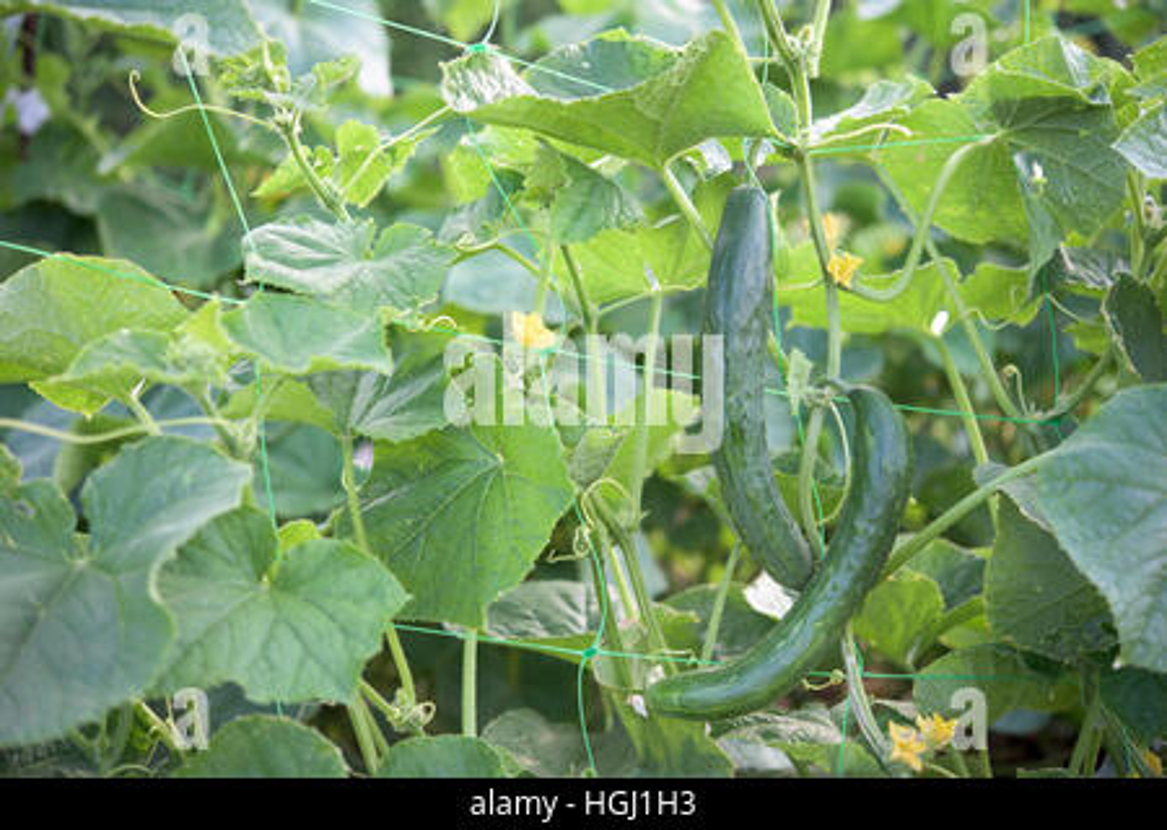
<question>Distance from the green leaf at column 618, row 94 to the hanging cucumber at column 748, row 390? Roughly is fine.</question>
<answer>approximately 178 millimetres</answer>
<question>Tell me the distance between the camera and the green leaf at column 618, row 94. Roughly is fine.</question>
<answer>approximately 953 millimetres</answer>
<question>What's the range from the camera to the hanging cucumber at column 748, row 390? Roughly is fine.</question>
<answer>approximately 981 millimetres</answer>
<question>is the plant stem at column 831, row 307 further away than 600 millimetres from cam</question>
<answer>yes</answer>
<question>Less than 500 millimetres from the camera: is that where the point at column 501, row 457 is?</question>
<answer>no</answer>
